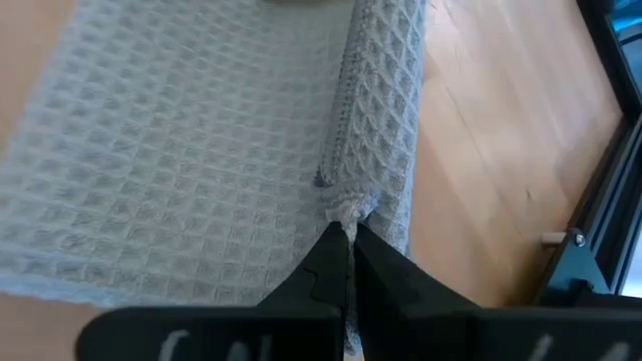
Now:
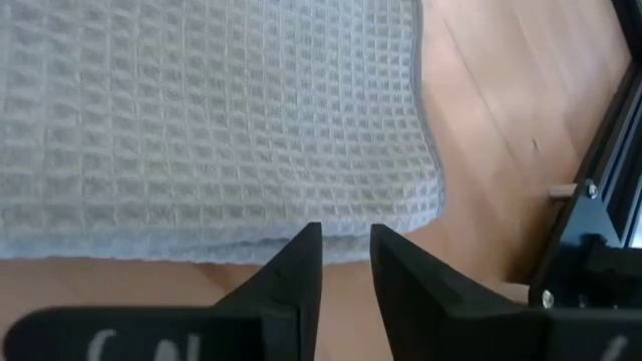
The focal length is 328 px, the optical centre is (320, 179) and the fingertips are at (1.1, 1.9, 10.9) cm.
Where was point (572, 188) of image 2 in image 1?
[561, 235]
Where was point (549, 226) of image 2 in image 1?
[541, 270]
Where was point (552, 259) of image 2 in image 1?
[540, 300]
